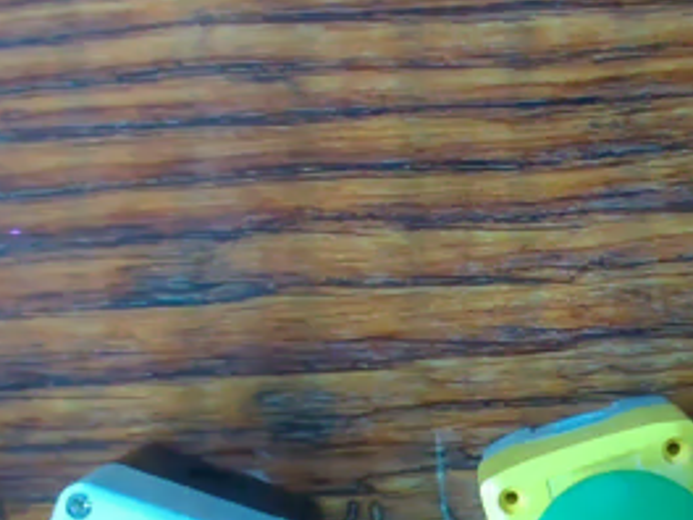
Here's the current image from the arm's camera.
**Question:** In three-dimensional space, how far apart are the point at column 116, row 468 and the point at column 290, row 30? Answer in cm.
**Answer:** 16.2 cm

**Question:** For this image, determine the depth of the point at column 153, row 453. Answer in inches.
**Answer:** 16.9 in

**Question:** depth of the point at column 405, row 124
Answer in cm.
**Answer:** 42.8 cm

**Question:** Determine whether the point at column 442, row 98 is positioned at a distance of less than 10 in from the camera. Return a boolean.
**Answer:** false

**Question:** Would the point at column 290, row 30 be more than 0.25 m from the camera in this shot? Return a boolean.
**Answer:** true

